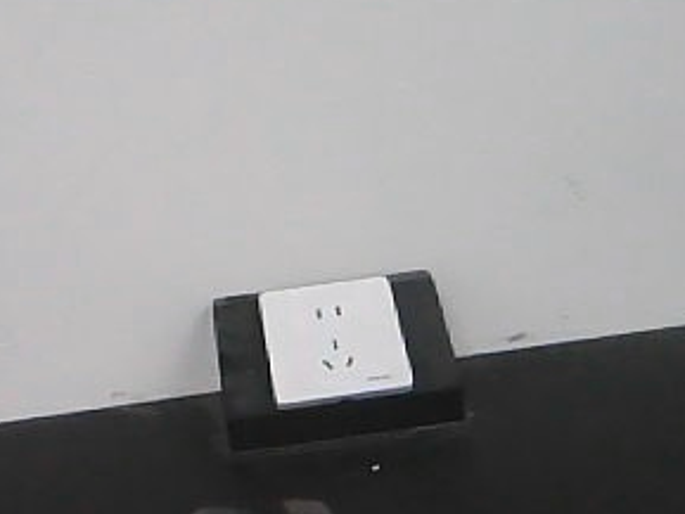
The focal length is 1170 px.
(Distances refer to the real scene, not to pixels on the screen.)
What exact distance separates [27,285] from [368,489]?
0.868ft

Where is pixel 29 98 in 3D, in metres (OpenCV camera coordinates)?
(-0.193, -0.098, 0.711)

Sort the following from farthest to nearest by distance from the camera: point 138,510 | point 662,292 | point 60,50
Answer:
1. point 662,292
2. point 60,50
3. point 138,510

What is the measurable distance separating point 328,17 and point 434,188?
13.2 cm

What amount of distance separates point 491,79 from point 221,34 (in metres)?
0.172

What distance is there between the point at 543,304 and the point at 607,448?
0.497 ft

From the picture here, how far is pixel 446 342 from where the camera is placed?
0.739 m

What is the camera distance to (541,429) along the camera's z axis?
0.706m

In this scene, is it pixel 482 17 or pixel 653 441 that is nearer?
pixel 653 441

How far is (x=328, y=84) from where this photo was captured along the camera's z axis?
0.735 m

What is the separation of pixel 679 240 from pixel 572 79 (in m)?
0.138

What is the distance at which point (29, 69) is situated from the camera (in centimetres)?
70.5

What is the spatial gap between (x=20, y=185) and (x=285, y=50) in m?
0.187

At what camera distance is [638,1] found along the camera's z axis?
2.438 ft

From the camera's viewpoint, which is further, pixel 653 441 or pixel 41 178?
pixel 41 178

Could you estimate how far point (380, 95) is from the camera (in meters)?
0.742

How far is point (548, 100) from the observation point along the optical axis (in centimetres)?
75.8

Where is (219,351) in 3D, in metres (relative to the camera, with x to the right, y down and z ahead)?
(-0.078, 0.060, 0.735)

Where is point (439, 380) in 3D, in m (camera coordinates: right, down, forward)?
(0.059, 0.076, 0.719)

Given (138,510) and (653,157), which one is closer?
(138,510)

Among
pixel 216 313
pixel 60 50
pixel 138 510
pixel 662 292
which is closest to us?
pixel 138 510

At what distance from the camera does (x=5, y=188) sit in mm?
727

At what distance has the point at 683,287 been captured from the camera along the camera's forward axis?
81.7 centimetres
